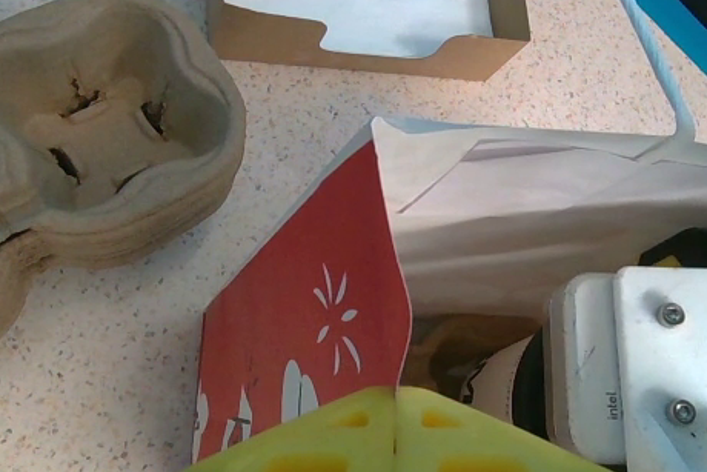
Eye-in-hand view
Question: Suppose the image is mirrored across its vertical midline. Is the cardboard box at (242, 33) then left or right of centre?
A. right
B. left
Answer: A

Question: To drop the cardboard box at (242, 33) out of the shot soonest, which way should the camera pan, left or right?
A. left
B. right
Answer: B

